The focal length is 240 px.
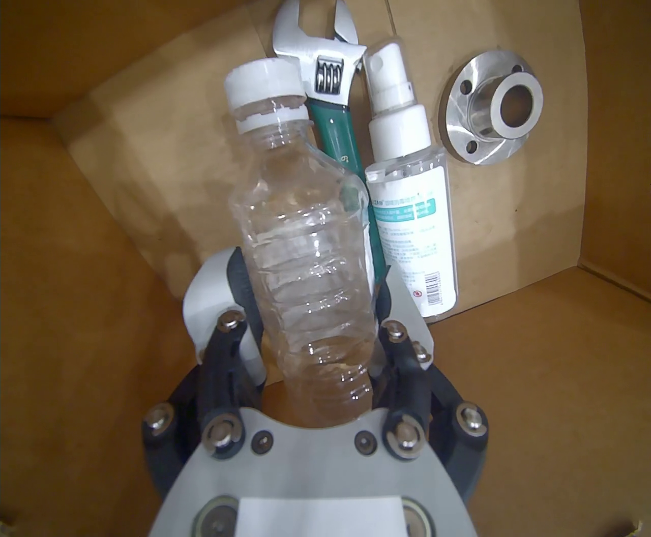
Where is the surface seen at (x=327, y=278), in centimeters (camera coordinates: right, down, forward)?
(0.5, 0.2, 9.9)

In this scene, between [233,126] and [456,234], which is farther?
[456,234]

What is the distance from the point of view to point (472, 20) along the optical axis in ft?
0.39

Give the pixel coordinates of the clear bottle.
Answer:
(299,229)

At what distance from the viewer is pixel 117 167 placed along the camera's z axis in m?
0.14

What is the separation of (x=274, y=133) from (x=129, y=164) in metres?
0.11

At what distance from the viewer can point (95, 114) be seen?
126mm

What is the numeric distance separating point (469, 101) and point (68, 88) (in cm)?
21.9

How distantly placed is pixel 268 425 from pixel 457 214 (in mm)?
172

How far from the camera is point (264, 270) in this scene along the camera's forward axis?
9.8 cm

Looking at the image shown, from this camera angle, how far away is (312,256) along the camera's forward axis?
0.09 m

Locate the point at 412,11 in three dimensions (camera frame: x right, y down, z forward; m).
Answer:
(0.051, -0.137, 0.116)

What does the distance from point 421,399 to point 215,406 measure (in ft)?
0.19

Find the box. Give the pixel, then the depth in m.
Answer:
(100, 127), 0.129 m

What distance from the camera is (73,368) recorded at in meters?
0.10

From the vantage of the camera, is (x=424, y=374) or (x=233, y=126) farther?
(x=233, y=126)

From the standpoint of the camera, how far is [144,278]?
15.5cm

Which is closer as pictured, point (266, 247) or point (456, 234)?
point (266, 247)

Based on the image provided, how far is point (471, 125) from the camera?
0.14 metres
